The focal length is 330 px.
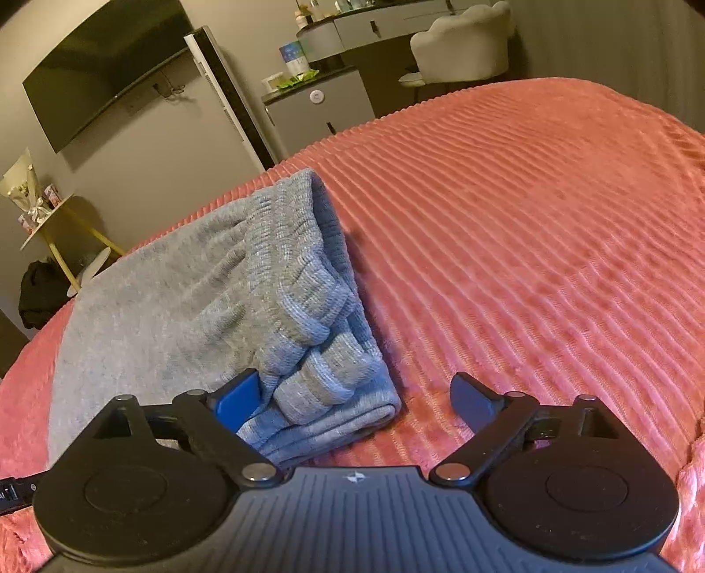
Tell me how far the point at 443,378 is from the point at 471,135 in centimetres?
30.6

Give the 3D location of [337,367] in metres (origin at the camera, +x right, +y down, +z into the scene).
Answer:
(-0.008, 0.028, 0.137)

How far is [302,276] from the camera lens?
0.450ft

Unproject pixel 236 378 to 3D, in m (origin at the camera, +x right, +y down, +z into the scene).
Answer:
(-0.044, 0.029, 0.115)

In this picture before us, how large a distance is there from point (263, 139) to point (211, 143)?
37.7 centimetres

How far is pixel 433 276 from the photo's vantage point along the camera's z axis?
8.30 inches

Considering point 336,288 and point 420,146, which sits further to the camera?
point 420,146

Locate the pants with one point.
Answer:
[176, 300]

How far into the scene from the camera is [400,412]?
0.158 m

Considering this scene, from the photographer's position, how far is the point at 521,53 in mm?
1091

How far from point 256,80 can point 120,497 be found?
1708 millimetres

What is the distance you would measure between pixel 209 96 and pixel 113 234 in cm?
95.6

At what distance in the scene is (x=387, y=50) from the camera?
1.104 metres

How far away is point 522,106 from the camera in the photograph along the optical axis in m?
0.357

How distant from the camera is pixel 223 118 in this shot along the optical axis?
140.3 cm

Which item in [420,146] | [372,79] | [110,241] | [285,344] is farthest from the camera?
[110,241]

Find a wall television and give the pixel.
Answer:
(105,71)

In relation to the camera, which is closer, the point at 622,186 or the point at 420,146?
the point at 622,186

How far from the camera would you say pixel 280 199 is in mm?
195
